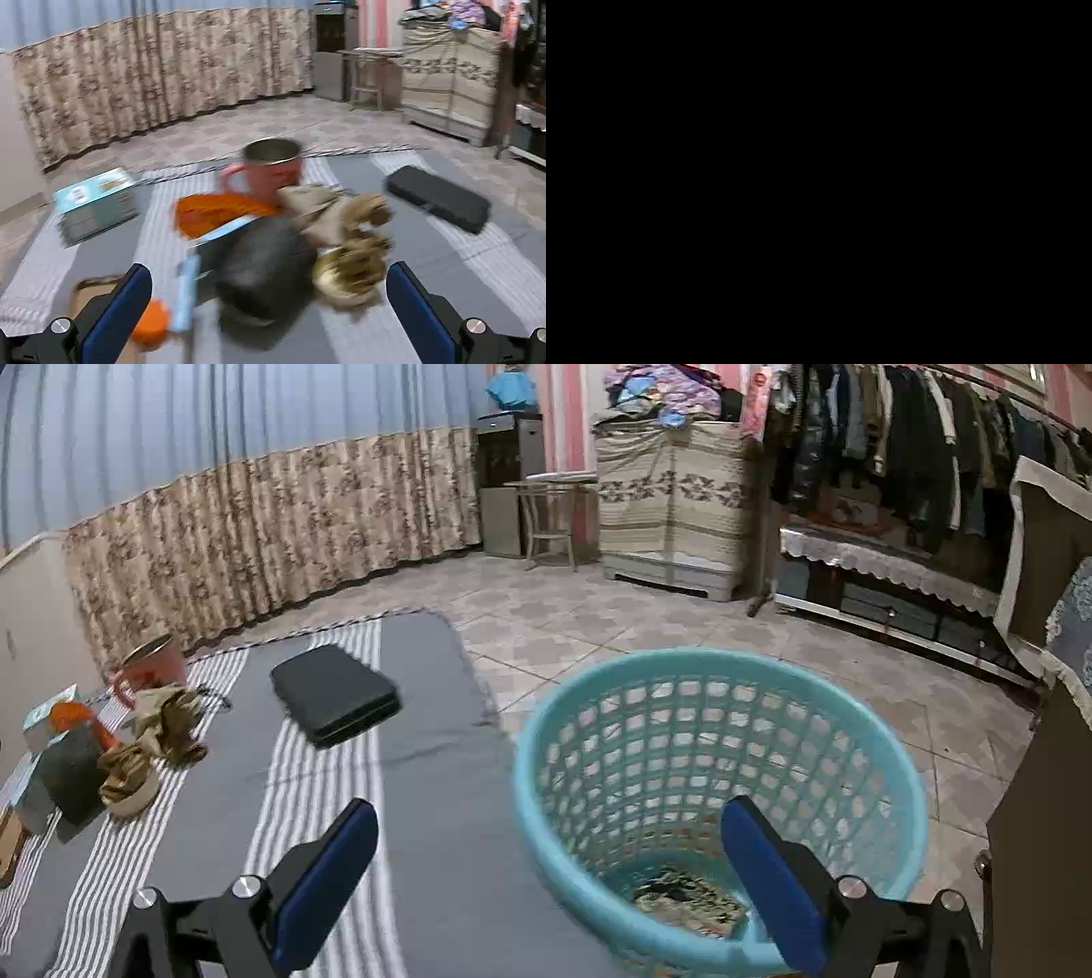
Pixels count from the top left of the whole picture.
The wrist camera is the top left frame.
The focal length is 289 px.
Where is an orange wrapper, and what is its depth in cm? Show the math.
Pixel: (221, 215)
Edge pixels: (174, 222), (255, 197)
Span in pixels = √((255 - 174)² + (222 - 197)²) = 85 px
Real span ≈ 7.9 cm
Depth = focal length · real span / span in pixels = 289 · 7.9 / 85 = 26.9 cm
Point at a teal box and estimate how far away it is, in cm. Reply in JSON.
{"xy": [95, 206], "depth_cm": 31.4}
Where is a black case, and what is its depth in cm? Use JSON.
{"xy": [438, 199], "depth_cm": 32.9}
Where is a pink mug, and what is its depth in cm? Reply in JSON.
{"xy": [268, 169], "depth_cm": 31.9}
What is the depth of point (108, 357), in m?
0.065
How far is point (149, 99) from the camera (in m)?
2.100
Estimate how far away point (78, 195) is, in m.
0.317
